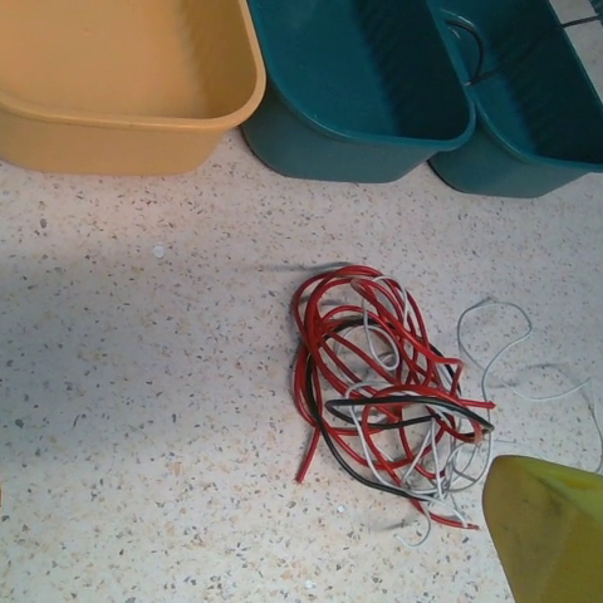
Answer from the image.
Would the gripper's fingertips need to travel 60cm or less in a straight line to reach the orange bin at pixel [79, 87]?
Yep.
Which lateral direction should the end effector move to line up with the teal plastic bin at pixel [364, 99]?
Right.
If the gripper were moved 58cm forward, would its fingertips stop short of the teal plastic bin at pixel [364, 99]?
Nope.
